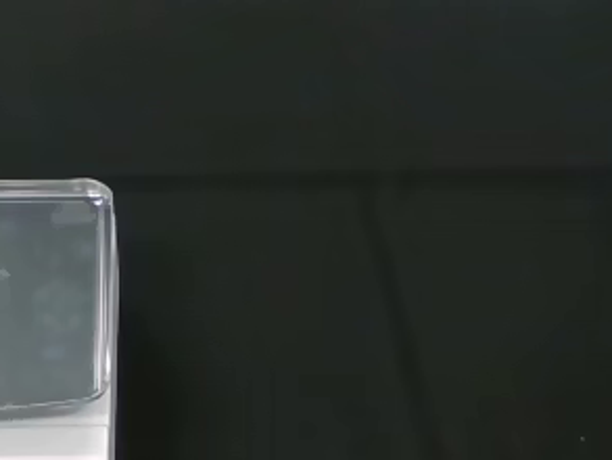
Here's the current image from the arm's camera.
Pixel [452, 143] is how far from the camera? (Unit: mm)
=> Approximately 861mm.
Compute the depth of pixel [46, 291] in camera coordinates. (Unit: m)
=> Approximately 0.620m.
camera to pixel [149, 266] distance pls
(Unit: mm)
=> Approximately 743mm.
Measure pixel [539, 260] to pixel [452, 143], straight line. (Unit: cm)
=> Approximately 12.0cm.
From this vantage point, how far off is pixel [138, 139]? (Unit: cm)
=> Approximately 83.7cm.
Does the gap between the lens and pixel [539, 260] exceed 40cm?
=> Yes.
